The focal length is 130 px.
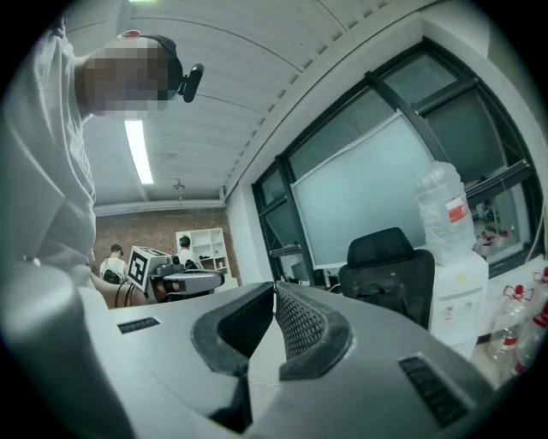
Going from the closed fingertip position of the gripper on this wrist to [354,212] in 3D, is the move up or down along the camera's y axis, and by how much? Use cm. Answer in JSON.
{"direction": "up", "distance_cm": 11.9}

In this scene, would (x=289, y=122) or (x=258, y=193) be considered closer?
(x=289, y=122)

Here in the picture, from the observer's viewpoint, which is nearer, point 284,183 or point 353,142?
point 353,142

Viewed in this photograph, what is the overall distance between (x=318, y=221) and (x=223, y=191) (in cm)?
243.3

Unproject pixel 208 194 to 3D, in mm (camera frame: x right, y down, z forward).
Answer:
(-1649, -605, 3018)

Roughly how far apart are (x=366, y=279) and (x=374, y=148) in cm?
120.7

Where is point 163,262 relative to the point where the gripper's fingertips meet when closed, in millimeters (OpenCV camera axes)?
(-215, 36, 101)

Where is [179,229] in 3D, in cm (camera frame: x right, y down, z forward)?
(-214.8, 24.6, 255.5)

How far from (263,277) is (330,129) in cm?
252.3

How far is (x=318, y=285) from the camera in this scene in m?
1.473

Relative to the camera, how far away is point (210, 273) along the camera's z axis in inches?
7.99

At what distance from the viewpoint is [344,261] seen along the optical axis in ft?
4.417

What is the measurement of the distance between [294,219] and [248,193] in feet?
4.261

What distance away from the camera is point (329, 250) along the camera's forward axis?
1498 millimetres

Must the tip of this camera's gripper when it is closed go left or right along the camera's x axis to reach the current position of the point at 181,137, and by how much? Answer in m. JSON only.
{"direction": "left", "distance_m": 1.296}

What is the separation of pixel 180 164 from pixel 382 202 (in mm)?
2877

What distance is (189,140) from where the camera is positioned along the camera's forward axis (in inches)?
59.61

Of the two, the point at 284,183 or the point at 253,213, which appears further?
the point at 253,213

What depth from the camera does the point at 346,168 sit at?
1.268m

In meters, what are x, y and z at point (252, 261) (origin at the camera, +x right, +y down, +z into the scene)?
(-0.425, 0.823, 2.377)

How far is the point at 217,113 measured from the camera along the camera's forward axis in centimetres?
129.4

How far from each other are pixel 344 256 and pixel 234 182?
2.460 m

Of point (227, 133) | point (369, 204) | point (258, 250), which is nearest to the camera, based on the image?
point (369, 204)

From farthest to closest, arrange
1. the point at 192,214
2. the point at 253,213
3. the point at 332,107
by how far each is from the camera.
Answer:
the point at 192,214
the point at 253,213
the point at 332,107

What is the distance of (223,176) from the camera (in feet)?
8.600

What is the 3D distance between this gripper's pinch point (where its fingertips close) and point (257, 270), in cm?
234.7

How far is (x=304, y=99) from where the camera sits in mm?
1168
